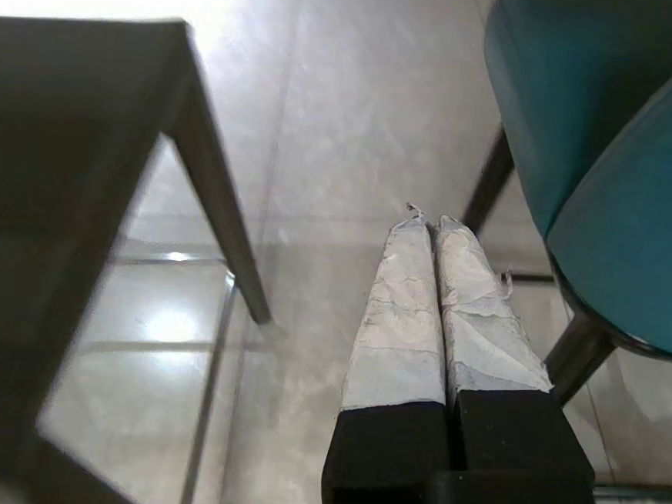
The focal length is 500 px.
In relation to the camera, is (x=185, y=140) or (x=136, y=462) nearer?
(x=185, y=140)

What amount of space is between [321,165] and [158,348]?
550 millimetres

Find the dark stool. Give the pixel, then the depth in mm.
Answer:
(7,206), 340 mm

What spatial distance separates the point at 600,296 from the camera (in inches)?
11.47

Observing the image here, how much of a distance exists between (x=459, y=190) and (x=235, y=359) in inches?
24.40

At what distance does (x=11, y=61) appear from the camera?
438 mm

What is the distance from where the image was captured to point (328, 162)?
1.203 m

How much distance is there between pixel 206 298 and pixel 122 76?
23.66 inches

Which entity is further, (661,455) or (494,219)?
(494,219)

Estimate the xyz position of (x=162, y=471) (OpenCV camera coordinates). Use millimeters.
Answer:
(-263, 337, 788)

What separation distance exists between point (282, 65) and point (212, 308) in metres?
0.813

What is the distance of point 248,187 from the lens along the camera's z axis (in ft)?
3.816

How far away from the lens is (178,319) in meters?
0.951

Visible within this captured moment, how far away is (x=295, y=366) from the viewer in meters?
0.887

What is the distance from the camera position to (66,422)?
2.752 ft

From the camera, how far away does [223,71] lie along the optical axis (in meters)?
1.440

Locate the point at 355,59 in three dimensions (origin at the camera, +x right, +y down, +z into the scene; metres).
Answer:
(0.060, -0.562, 1.469)

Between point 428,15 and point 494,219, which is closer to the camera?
point 494,219
